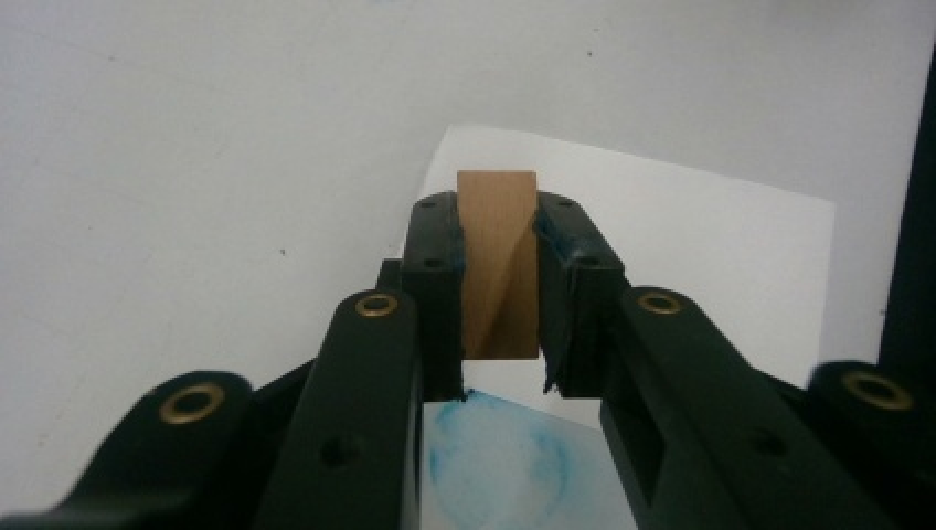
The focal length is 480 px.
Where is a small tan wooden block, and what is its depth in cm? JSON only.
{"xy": [495, 193], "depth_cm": 10.0}
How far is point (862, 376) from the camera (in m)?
0.066
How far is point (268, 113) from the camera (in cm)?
21.0
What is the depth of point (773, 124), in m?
0.185
